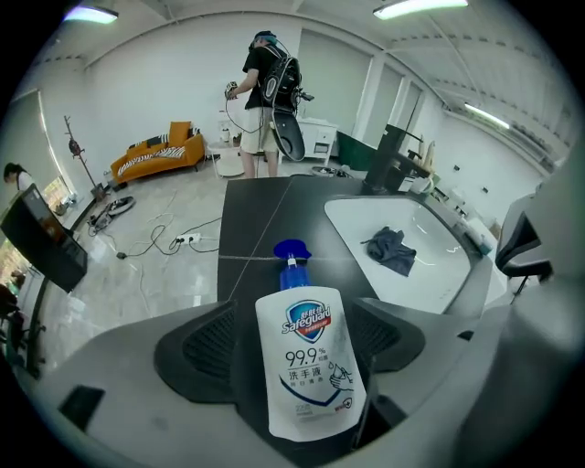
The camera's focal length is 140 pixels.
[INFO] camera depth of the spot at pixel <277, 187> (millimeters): 296
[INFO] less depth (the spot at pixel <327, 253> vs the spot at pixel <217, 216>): spot at pixel <327, 253>
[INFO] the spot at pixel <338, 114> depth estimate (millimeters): 2322
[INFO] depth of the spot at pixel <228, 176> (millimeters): 1831
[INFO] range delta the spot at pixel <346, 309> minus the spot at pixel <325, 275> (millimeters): -27
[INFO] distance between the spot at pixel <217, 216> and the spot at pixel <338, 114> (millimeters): 3069
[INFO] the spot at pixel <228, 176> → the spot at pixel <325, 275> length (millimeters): 2146
